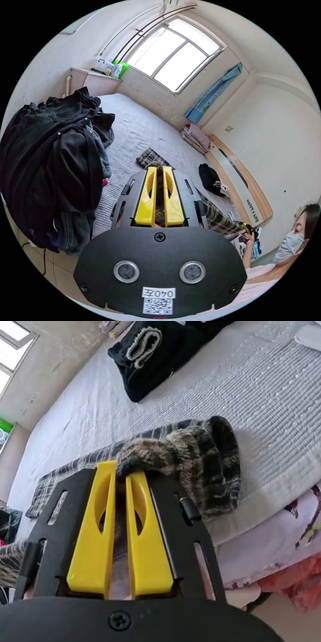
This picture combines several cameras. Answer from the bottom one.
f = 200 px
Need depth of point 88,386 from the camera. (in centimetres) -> 124.8
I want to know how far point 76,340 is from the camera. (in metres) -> 1.658
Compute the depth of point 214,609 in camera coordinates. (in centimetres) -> 5.3
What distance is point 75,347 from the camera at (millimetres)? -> 1711
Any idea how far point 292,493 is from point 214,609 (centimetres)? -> 26.6
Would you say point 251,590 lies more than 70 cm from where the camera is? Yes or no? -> No.
